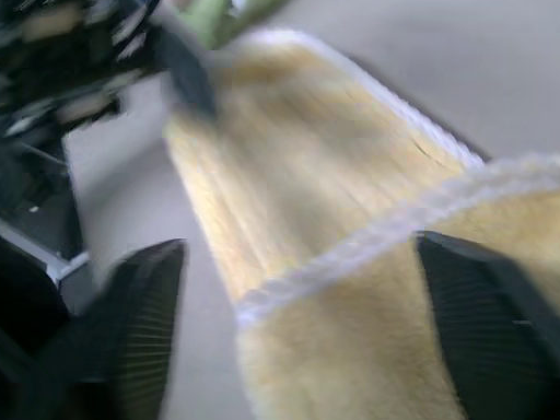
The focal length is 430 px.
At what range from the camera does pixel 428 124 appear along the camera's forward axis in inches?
7.76

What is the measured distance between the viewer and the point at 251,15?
0.377 m

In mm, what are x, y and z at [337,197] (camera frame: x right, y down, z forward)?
(25, -5, 190)

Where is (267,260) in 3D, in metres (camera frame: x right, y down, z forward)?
(-0.006, 0.022, 0.190)

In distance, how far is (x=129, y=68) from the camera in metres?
0.196

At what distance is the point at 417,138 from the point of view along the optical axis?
0.192 metres

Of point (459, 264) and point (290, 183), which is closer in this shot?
point (459, 264)

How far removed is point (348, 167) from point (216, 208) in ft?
0.255

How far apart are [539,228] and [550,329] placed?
0.257 feet

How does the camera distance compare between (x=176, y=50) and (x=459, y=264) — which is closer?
(x=459, y=264)

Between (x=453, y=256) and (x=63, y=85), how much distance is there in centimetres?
17.3

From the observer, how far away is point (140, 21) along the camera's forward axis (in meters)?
0.192

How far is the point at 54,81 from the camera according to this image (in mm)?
181

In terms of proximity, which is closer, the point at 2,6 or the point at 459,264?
the point at 459,264

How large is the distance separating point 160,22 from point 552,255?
179mm

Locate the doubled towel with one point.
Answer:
(354, 369)

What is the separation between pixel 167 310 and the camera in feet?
0.286

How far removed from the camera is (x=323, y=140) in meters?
0.218
